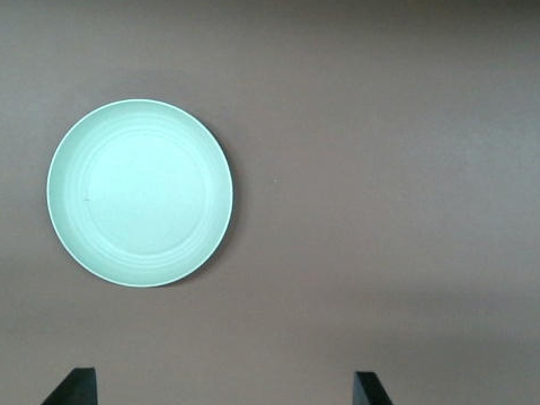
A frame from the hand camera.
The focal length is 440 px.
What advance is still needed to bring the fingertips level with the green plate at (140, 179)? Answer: About 15.4 in.
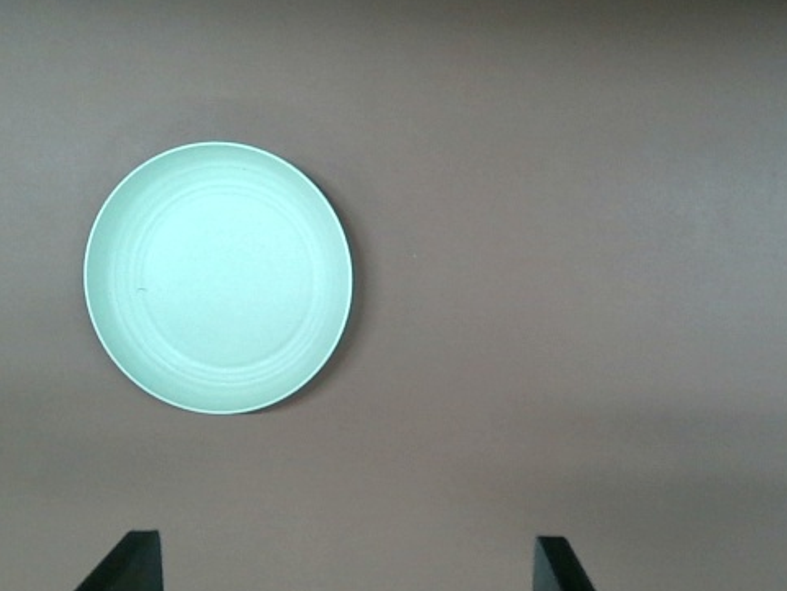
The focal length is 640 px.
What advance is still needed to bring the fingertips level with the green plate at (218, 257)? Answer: About 15.5 in.
